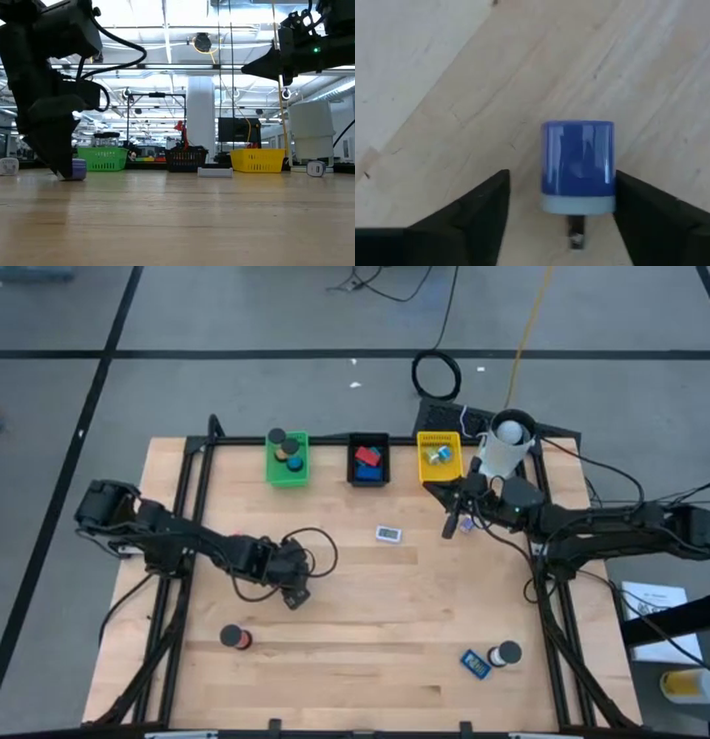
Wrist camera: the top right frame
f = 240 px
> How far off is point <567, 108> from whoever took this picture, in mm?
116
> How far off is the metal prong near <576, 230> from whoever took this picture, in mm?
110
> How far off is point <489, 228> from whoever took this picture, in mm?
75
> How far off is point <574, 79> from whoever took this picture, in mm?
116
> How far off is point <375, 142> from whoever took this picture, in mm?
115
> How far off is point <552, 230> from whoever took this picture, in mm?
114
